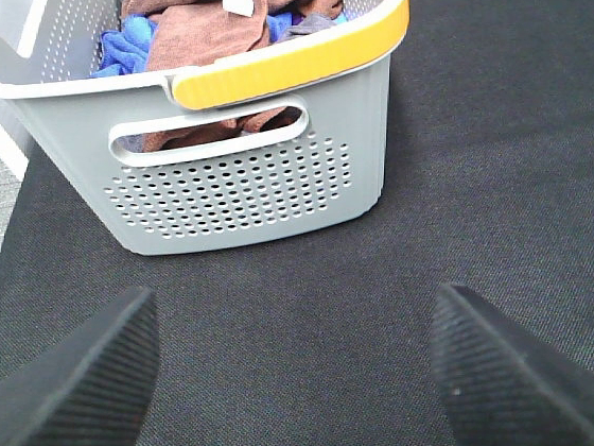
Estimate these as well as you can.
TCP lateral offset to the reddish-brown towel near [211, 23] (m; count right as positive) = -0.067
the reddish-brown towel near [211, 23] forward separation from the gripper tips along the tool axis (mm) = 386
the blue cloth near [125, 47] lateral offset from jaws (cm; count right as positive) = -15.0
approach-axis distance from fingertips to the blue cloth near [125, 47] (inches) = 15.9
